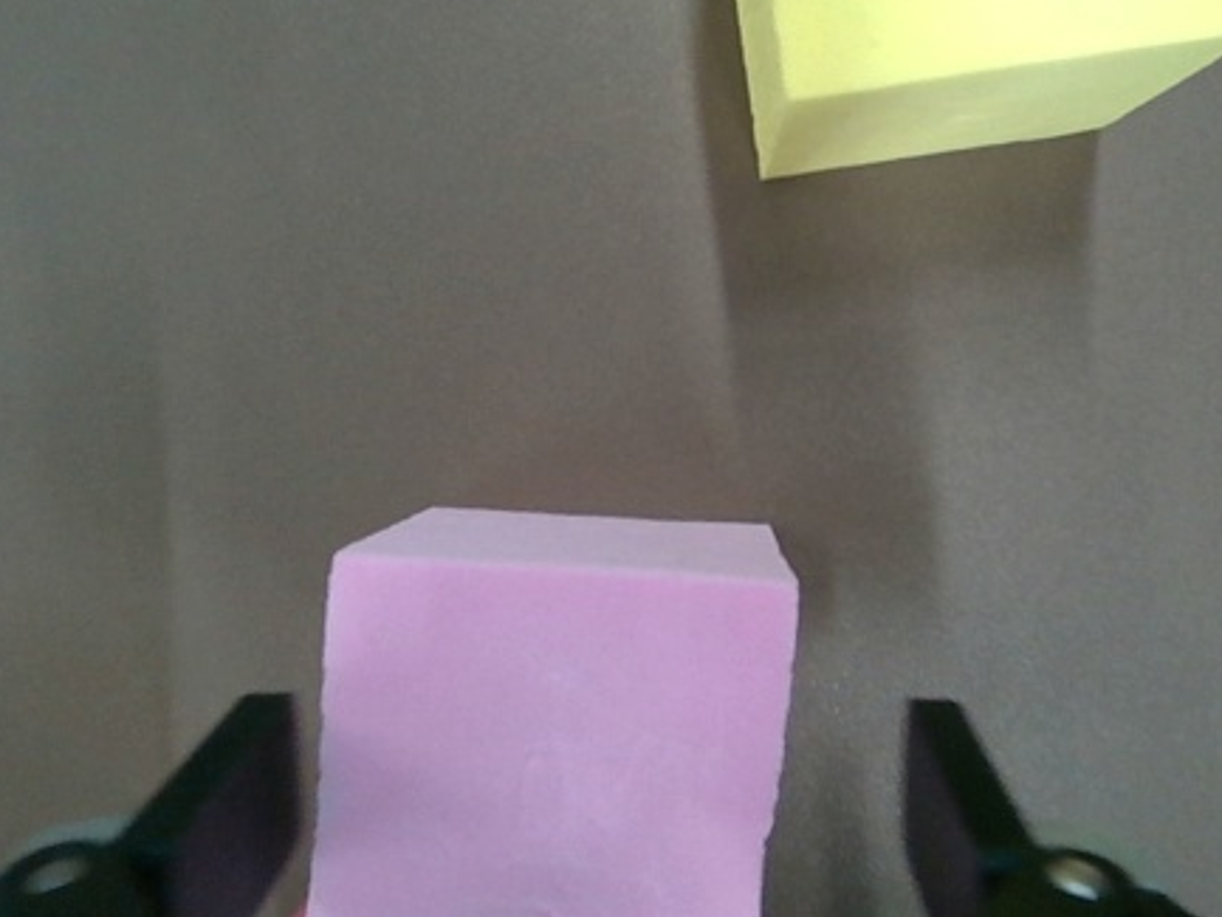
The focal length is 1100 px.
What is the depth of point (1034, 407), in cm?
19.7
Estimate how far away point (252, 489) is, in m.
0.20
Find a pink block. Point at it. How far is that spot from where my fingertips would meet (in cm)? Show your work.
Where the fingertips would meet: at (600, 767), depth ≈ 16.4 cm
Pink block: at (557, 687), depth ≈ 13.7 cm
Forward = object depth - fingertip depth = 13.7 - 16.4 = -2.7 cm
Right of the fingertips ≈ -0.4 cm
Down from the fingertips ≈ -2.0 cm
Distance = √(forward² + right² + down²) = √((-2.7)² + (-0.4)² + (-2.0)²) = 3.4 cm
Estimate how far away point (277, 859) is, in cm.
14.5
